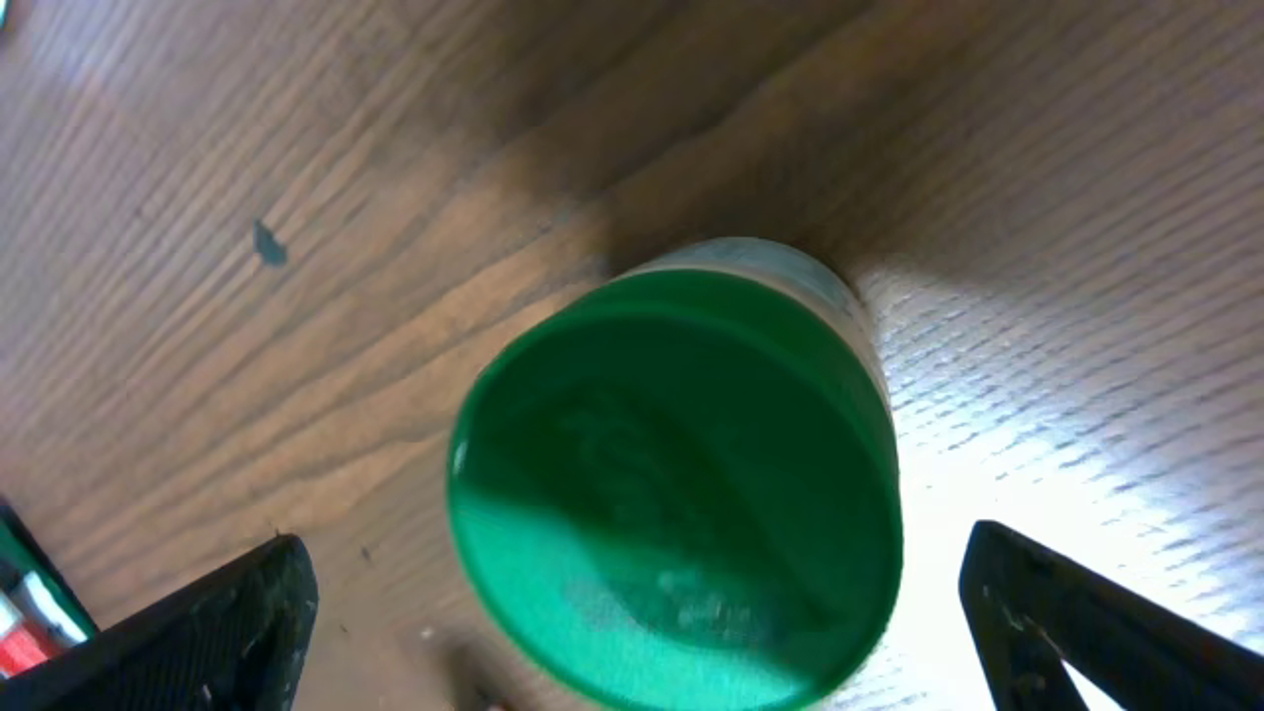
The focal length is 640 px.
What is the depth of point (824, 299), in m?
0.12
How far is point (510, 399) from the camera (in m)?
0.09
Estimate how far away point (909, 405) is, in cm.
15.5
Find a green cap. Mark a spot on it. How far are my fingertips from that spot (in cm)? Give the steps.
Where the fingertips would meet: pixel (624, 588), depth: about 9.5 cm
Green cap: pixel (674, 486), depth: about 8.7 cm
Forward = object depth - fingertip depth = 8.7 - 9.5 = -0.8 cm
Right of the fingertips: about 0.7 cm
Down from the fingertips: about -1.7 cm
Total distance = sqrt(forward^2 + right^2 + down^2) = sqrt((-0.8)^2 + 0.7^2 + (-1.7)^2) = 2.0 cm
